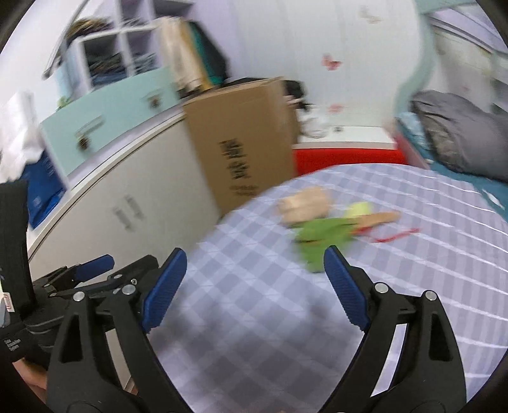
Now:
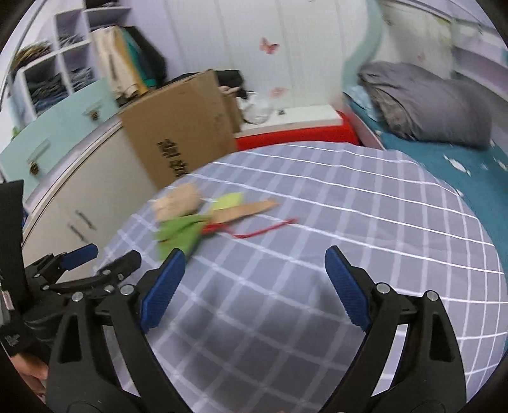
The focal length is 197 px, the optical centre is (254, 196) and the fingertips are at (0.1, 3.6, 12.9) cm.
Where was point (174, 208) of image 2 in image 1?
[313, 209]
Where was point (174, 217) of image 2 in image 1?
[311, 219]
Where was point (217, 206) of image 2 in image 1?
[355, 213]
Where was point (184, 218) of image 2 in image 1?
[327, 220]
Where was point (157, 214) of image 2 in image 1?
[288, 214]
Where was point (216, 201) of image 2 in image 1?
[349, 209]
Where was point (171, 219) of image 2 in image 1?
[309, 220]
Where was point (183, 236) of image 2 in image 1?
[331, 238]
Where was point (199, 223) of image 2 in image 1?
[349, 225]
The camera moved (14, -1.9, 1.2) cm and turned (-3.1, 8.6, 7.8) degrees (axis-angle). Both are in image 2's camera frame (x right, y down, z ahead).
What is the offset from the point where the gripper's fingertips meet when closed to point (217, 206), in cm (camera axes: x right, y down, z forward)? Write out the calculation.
Same point in image 1: (355, 213)
Lens distortion: too large to triangulate
Estimated depth ≈ 23.9 cm
Right of the camera = (x - centre x) · depth / focal length = (217 - 254) · 23.9 / 197 = -4.5 cm
Down from the camera = (y - centre y) · depth / focal length = (206 - 196) · 23.9 / 197 = 1.2 cm
Offset = (right, down, depth) - fingertips = (-4.5, 1.2, 23.9) - (0.1, 3.6, 12.9) = (-4.6, -2.4, 11.0) cm
Would the fingertips close on that exact spot? no
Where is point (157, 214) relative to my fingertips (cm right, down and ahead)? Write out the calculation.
Same point in image 1: (288, 214)
Lens distortion: too large to triangulate
Estimated depth ≈ 23.7 cm
Right of the camera ≈ -12.8 cm
Down from the camera ≈ 2.3 cm
Offset = (right, down, depth) - fingertips = (-12.8, 2.3, 23.7) - (0.1, 3.6, 12.9) = (-12.9, -1.3, 10.8) cm
Would the fingertips close on that exact spot? no
